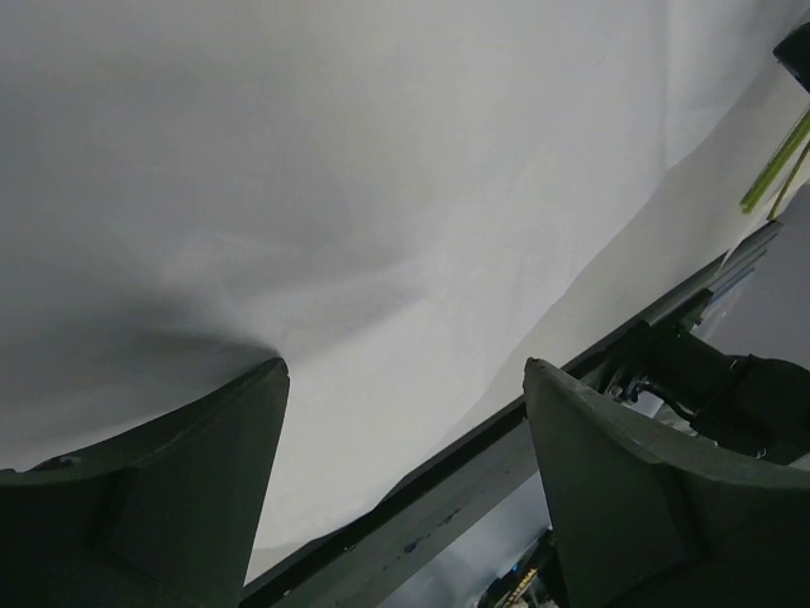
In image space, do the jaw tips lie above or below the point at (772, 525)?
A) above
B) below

A

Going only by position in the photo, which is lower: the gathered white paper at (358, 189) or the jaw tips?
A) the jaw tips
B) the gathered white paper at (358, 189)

A

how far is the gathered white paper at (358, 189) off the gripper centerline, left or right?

Left by 0.011 metres.

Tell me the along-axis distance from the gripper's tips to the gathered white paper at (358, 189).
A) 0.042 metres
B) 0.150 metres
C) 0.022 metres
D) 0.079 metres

C

